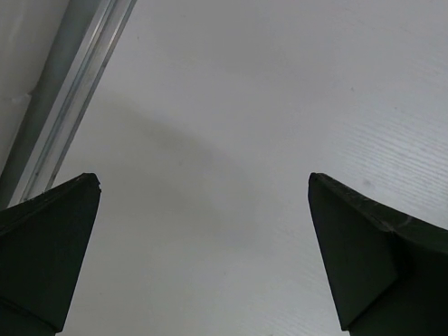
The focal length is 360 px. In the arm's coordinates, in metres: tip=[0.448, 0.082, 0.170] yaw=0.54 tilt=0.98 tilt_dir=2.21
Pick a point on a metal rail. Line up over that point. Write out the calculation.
Metal rail: pixel (95, 56)
Where the gripper would land: (236, 176)
Offset right in the image ≈ -0.136 m
Offset up in the image ≈ 0.117 m
Image right, in the arm's axes = (cos(yaw), sin(yaw)) = (cos(0.54), sin(0.54)) = (0.858, 0.514)
Image up, in the arm's axes = (-sin(yaw), cos(yaw)) = (-0.514, 0.858)
Move = offset right × image right + offset up × image up = -0.136 × (0.858, 0.514) + 0.117 × (-0.514, 0.858) = (-0.177, 0.030) m
New position = tip + move = (0.448, 0.082) + (-0.177, 0.030) = (0.271, 0.112) m
Distance to move = √((-0.177)² + 0.030²) = 0.180 m
Already lined up (within 0.02 m)? 0.180 ≥ 0.02, so no
